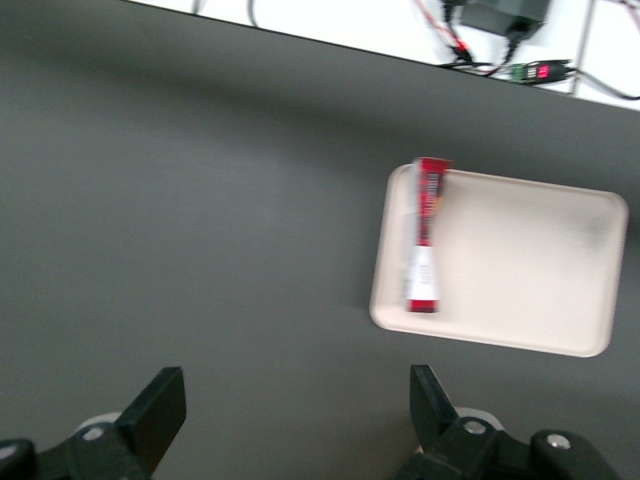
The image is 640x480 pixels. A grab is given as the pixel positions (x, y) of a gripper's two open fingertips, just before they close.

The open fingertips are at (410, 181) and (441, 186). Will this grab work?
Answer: No

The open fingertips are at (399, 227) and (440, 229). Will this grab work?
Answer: Yes

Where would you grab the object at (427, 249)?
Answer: [[404, 235], [433, 237]]

